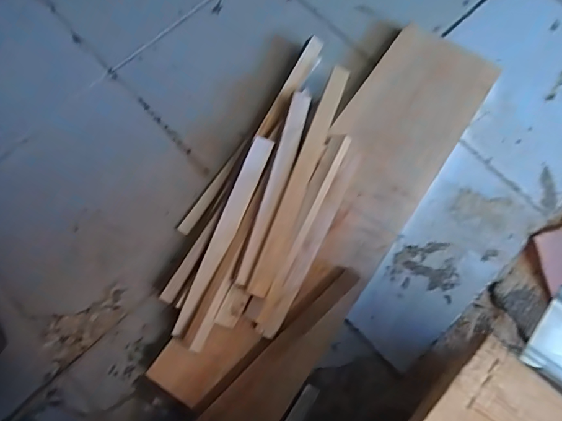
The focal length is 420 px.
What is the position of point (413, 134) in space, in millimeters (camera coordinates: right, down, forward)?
(180, -103, 572)

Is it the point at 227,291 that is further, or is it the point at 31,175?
the point at 31,175

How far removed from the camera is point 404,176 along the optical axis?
559 millimetres

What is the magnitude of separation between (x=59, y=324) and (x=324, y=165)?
0.396 metres

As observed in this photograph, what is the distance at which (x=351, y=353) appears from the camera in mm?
535

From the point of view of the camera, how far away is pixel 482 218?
0.569m

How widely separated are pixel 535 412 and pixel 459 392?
49 mm

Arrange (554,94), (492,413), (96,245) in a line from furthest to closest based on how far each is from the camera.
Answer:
(554,94) → (96,245) → (492,413)

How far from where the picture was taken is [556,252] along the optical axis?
21.46 inches

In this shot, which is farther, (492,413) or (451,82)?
(451,82)

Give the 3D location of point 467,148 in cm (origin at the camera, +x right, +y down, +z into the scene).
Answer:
(26.3, -8.8, 59.4)

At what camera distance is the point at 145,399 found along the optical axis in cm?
51.7

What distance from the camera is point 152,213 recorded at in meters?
0.579

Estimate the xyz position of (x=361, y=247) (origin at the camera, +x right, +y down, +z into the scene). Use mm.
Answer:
(103, 47, 537)

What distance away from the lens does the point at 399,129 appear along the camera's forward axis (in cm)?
57.4

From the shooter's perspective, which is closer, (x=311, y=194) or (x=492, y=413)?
(x=492, y=413)

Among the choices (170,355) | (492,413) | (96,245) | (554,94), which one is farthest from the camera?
(554,94)

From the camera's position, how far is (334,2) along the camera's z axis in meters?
0.646

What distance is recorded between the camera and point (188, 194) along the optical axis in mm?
589

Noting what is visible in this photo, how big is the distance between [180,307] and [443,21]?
22.40 inches

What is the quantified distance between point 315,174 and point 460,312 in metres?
0.257

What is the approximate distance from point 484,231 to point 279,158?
0.292 metres

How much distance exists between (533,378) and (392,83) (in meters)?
0.426
